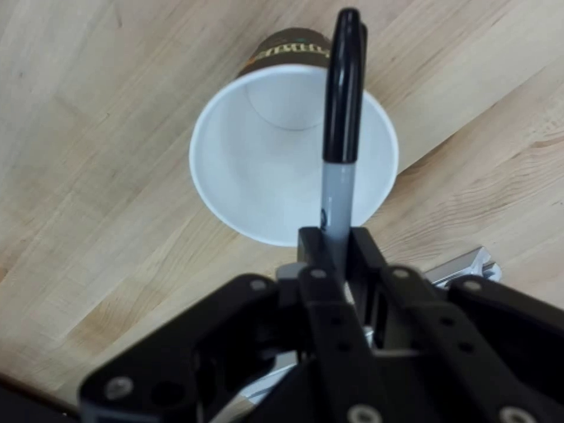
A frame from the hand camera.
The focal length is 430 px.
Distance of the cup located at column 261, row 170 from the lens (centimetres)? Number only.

25.0

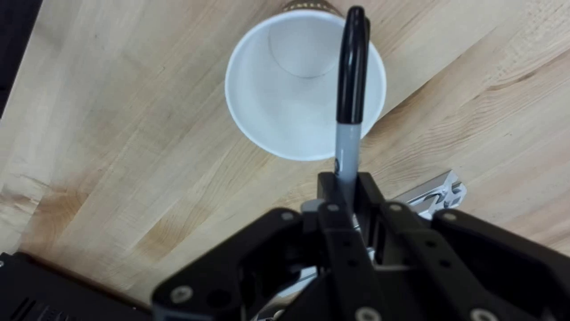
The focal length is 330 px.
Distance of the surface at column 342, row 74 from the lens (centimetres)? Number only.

14.7

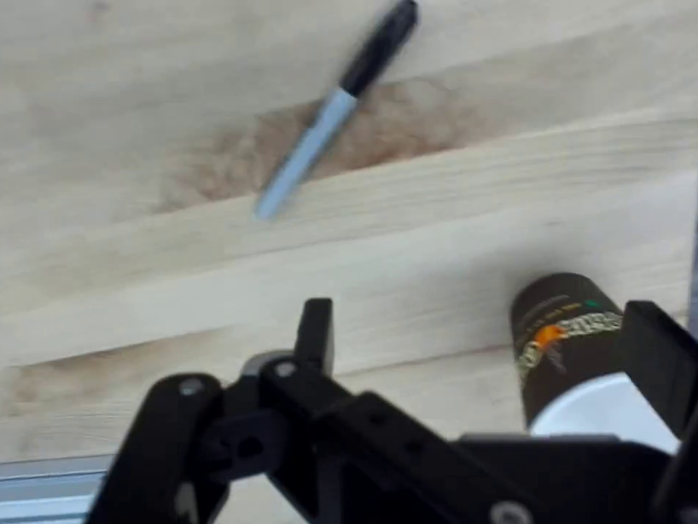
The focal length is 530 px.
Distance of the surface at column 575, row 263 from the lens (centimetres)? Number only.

31.9

